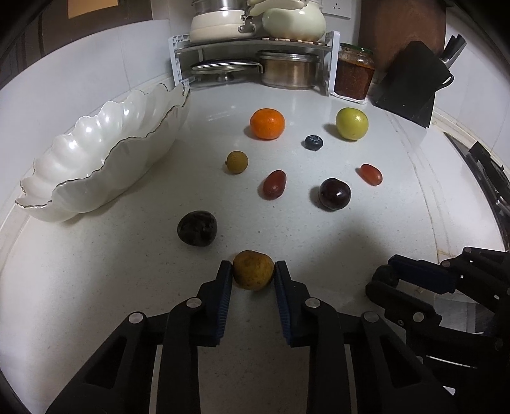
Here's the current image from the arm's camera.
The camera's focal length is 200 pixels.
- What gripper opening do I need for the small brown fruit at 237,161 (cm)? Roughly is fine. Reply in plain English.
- Just about 2 cm.
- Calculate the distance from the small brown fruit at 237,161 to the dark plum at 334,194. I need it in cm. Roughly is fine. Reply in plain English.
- Around 9 cm, point to point.
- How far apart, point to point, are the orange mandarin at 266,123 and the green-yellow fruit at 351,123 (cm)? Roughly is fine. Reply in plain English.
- Roughly 11 cm.
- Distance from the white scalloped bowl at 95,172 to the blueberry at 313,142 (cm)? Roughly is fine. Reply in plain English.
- Around 22 cm.
